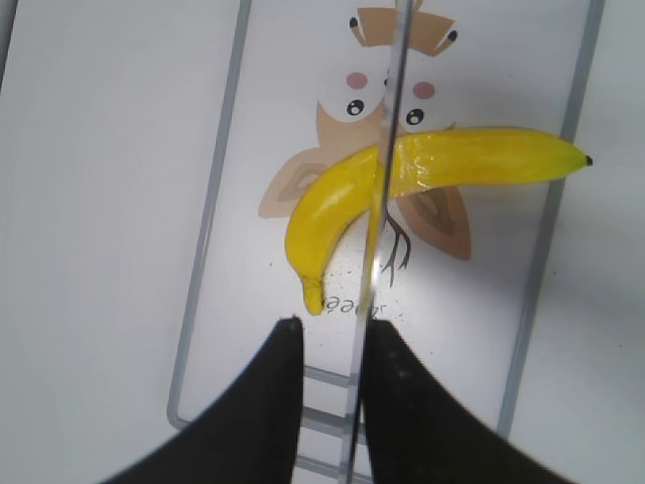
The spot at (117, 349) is 0.0 inches above the table.
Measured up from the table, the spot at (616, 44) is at 0.0 inches.
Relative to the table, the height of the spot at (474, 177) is 1.4 inches.
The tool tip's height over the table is 8.3 inches.
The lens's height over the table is 12.9 inches.
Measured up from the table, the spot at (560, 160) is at 1.4 inches.
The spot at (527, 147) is 1.5 inches above the table.
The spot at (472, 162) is 1.5 inches above the table.
